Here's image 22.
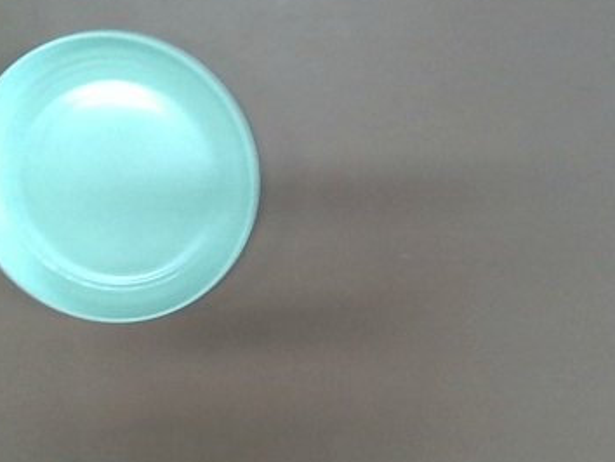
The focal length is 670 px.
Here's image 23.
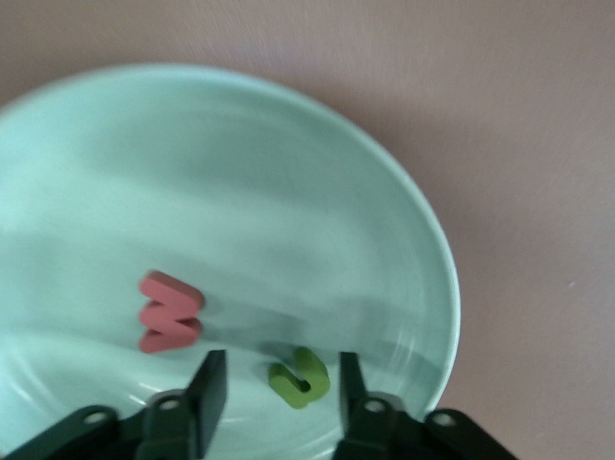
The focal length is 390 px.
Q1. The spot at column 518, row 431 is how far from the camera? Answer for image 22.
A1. 544 mm.

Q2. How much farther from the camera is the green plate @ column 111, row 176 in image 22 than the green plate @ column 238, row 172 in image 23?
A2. 326 mm.

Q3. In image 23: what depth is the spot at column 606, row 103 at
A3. 146 mm.

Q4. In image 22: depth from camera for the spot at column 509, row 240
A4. 511 mm.

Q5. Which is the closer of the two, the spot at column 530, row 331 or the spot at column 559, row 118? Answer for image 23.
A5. The spot at column 559, row 118.

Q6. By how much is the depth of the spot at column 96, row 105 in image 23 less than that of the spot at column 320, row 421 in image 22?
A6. 409 mm.

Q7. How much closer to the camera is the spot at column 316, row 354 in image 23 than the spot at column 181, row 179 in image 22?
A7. 301 mm.

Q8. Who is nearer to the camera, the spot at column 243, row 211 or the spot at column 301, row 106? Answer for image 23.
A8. The spot at column 301, row 106.

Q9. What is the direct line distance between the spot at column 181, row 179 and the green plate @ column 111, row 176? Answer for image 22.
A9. 49 mm.

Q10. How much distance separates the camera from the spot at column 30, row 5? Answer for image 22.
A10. 447 mm.

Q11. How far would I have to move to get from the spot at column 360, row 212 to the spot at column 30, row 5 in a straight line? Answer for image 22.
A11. 268 mm.

